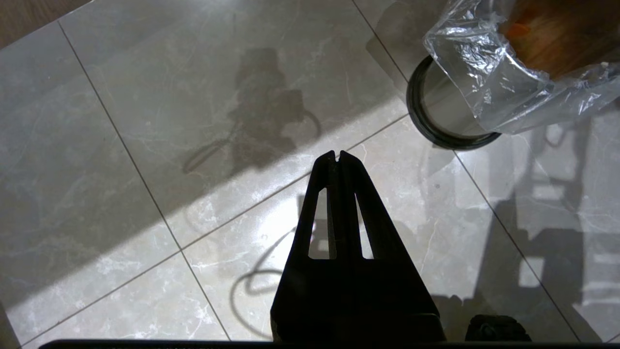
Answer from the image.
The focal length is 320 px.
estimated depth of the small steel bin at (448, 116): 62.2 cm.
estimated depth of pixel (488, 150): 70.1 cm.
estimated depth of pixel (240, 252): 68.2 cm.
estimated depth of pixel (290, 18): 74.7 cm.
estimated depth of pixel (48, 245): 69.1 cm.
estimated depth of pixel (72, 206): 69.9 cm.
